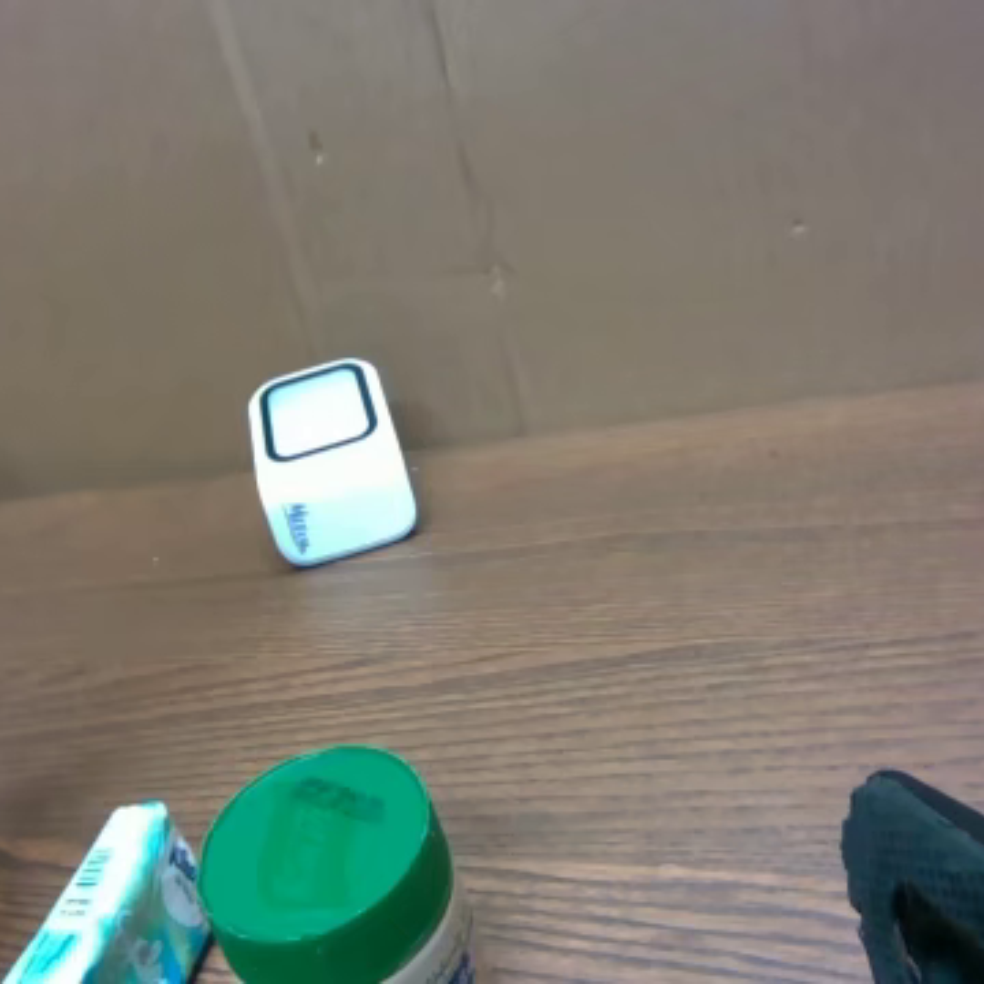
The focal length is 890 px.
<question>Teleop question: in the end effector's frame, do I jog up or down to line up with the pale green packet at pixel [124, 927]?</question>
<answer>It's down.</answer>
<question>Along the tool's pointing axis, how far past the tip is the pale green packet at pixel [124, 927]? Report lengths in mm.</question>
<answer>Around 121 millimeters to go.</answer>
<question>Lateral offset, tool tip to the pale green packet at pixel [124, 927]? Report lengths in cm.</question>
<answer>That's 9.5 centimeters to the left.</answer>
